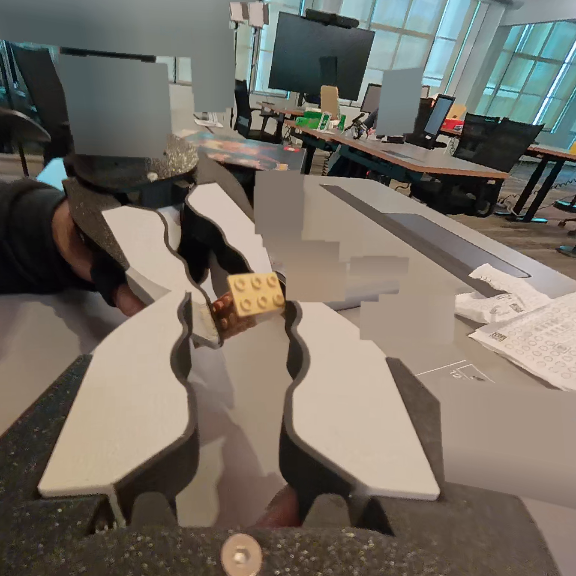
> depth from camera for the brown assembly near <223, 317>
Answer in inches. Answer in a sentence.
The brown assembly near <223, 317> sits about 6.1 inches away.
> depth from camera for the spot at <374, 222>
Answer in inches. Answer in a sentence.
The spot at <374, 222> sits about 25.3 inches away.
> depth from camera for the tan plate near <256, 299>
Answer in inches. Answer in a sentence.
The tan plate near <256, 299> sits about 5.3 inches away.
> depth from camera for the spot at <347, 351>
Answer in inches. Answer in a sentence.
The spot at <347, 351> sits about 3.8 inches away.
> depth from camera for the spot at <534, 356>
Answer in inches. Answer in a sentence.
The spot at <534, 356> sits about 13.1 inches away.
